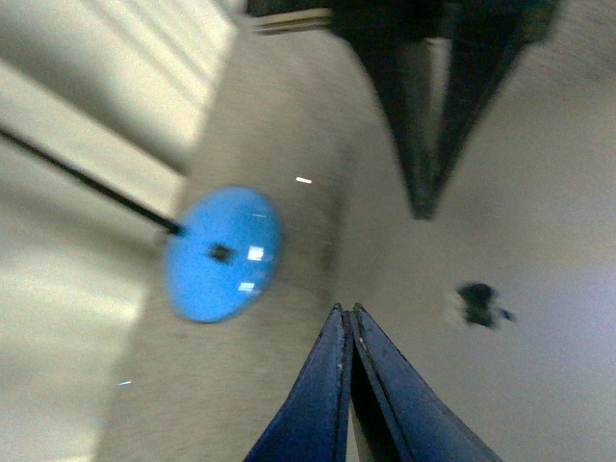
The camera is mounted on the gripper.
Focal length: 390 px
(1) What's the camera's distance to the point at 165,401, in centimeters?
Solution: 34.7 centimeters
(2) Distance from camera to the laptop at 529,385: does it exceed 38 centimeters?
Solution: no
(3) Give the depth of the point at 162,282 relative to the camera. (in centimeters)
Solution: 41.3 centimeters
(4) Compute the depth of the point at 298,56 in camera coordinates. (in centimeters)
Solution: 43.5 centimeters
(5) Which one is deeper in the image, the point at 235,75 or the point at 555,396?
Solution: the point at 235,75
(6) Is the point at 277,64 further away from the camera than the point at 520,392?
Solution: yes
